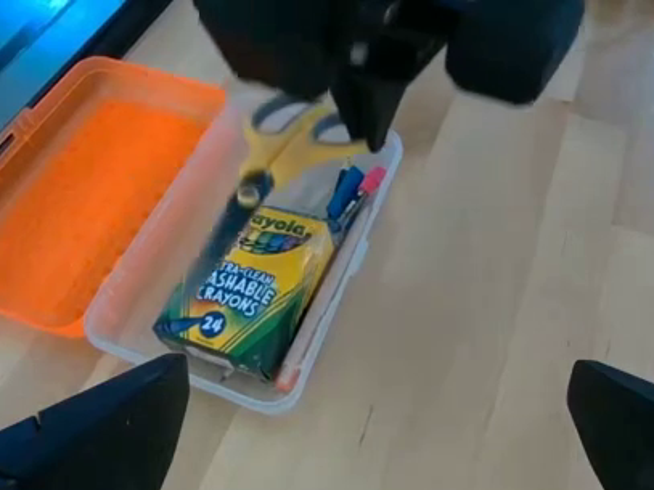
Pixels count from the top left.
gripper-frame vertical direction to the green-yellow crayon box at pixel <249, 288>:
down
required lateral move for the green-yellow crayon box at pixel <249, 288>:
left
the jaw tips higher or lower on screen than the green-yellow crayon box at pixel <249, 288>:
lower
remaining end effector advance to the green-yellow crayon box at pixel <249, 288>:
19 centimetres
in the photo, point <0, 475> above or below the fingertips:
below
